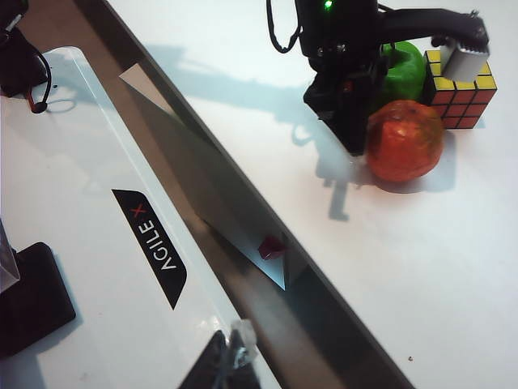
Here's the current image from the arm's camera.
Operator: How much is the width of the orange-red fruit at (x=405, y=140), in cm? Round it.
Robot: 7 cm
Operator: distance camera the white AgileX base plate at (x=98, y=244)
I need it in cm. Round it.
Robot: 36 cm
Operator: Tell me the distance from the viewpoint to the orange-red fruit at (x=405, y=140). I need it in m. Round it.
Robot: 0.32 m
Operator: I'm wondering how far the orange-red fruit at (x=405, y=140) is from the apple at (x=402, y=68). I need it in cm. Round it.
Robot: 8 cm
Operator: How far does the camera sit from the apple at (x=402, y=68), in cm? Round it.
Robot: 36 cm
